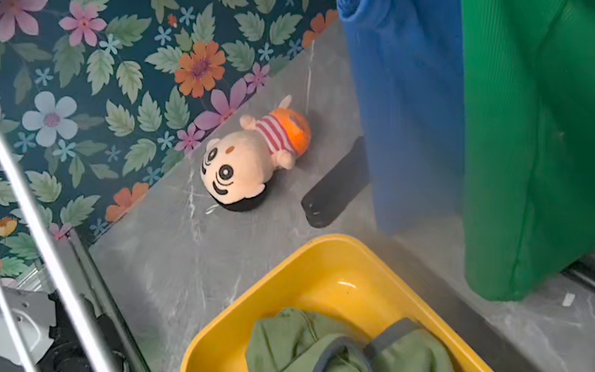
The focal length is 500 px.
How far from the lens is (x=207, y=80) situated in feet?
2.95

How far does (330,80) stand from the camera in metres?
0.85

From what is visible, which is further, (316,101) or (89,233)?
(89,233)

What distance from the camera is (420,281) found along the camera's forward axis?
1.929 feet

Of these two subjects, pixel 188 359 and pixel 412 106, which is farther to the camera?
pixel 188 359

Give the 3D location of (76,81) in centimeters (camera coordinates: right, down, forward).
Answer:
(-35.6, -15.8, 75.4)

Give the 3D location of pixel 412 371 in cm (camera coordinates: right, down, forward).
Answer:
(9.7, 15.2, 46.2)

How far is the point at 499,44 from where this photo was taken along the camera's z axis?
30.3 centimetres

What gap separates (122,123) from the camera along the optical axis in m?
0.83

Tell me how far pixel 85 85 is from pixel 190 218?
0.27 metres

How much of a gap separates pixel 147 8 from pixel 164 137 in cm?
22.2

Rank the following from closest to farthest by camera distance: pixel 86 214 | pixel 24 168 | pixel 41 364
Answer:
pixel 41 364 → pixel 24 168 → pixel 86 214

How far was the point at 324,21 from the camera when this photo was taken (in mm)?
1007

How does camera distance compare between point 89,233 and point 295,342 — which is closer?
point 295,342

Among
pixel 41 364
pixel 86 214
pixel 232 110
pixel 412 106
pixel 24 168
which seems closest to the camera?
pixel 412 106

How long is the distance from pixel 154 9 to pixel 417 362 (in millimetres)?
619

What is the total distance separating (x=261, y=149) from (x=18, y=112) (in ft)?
1.27

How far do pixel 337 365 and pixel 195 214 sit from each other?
38.0 centimetres

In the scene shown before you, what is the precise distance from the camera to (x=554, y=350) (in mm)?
508

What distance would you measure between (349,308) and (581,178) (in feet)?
0.87

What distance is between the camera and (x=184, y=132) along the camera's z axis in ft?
3.02

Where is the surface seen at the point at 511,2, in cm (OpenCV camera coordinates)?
(11.0, -9.1, 28.5)

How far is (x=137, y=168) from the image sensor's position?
89.4 cm
